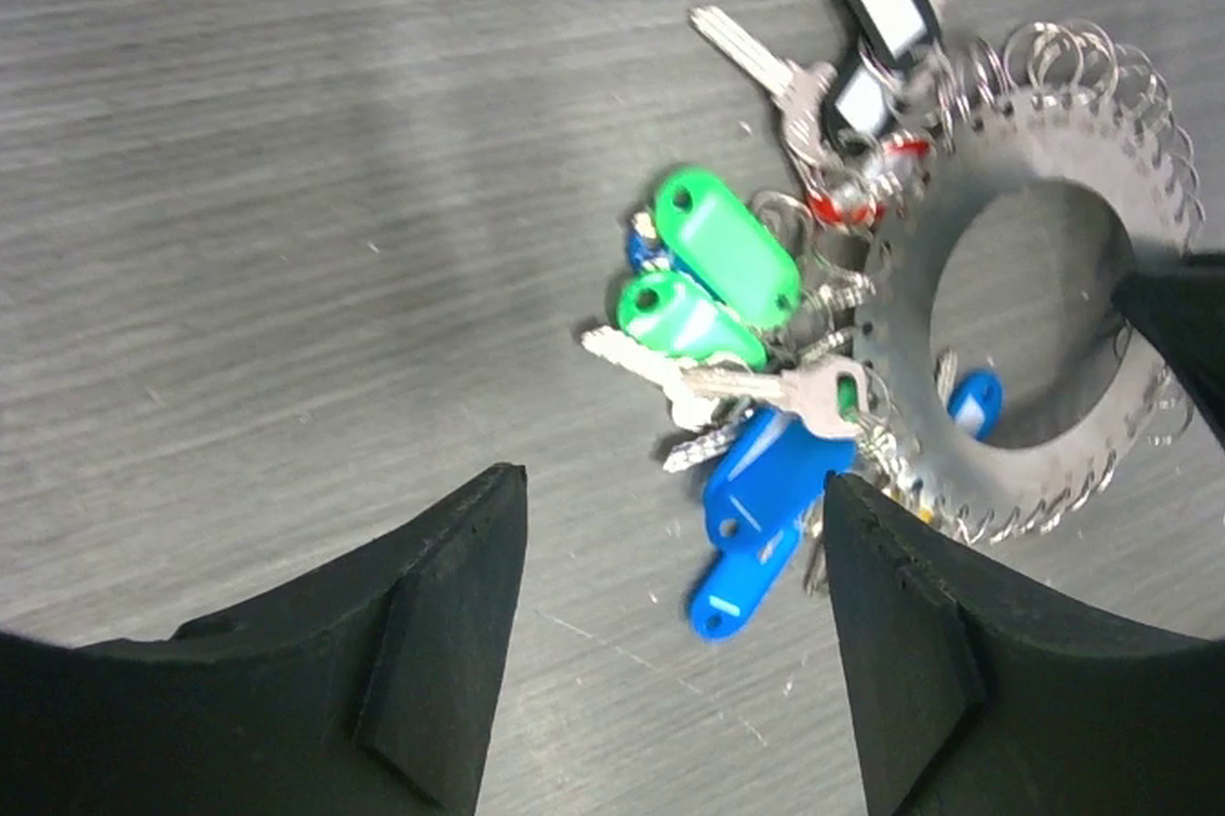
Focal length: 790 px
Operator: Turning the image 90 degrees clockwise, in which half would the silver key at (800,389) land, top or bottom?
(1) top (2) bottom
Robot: (2)
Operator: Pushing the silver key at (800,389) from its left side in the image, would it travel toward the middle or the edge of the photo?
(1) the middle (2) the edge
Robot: (2)
